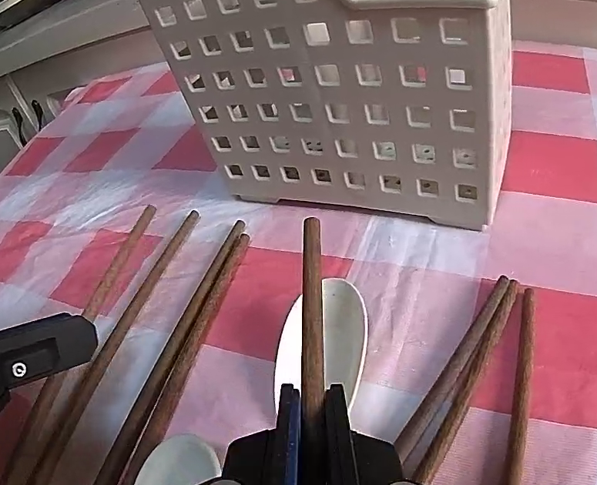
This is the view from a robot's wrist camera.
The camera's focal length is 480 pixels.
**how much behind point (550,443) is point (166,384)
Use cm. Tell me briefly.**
Around 5.5cm, I think.

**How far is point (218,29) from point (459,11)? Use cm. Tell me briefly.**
Best guess: 9.6cm.

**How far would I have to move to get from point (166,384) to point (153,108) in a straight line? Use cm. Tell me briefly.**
Close to 29.4cm.

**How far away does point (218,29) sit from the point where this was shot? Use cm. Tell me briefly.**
Estimated at 18.0cm.

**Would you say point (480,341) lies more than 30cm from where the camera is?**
no

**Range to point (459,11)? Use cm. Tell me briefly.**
Somewhere near 13.4cm.

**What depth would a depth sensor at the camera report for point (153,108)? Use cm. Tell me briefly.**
40.5cm or so.

